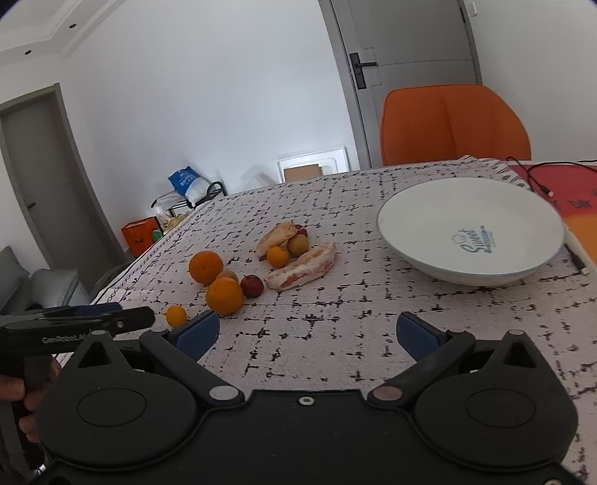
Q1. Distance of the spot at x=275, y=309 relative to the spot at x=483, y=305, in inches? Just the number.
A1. 7.5

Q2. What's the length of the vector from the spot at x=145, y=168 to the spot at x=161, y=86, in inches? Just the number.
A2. 28.6

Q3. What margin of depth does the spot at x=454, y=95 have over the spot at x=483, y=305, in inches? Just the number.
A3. 18.5

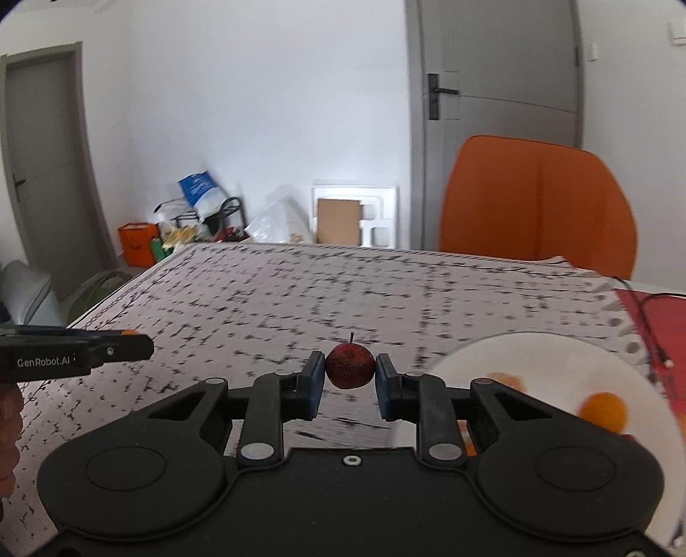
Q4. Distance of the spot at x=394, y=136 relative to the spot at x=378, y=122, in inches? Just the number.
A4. 4.2

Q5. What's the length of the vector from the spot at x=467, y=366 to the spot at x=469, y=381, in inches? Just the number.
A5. 0.4

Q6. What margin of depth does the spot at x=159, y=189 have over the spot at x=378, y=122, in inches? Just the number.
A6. 20.4

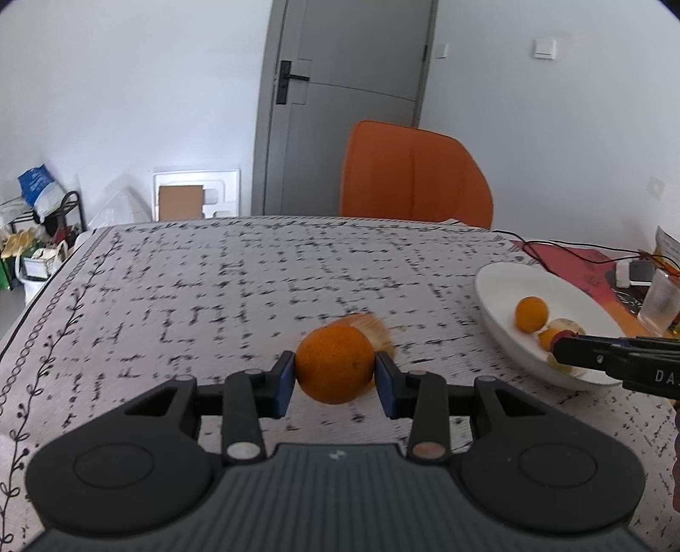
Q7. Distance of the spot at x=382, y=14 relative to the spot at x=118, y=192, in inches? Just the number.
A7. 64.0

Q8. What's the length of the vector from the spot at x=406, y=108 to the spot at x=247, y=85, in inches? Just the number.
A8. 33.9

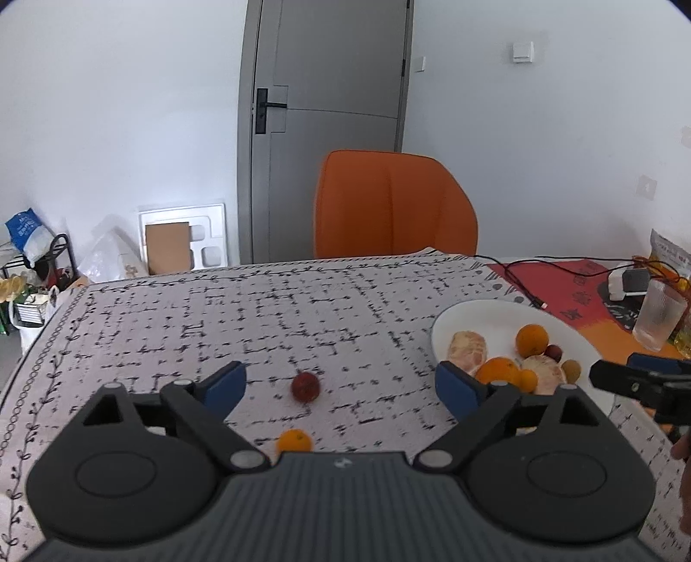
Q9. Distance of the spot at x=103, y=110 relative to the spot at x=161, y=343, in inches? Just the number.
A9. 61.2

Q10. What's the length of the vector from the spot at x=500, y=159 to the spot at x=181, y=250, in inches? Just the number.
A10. 59.3

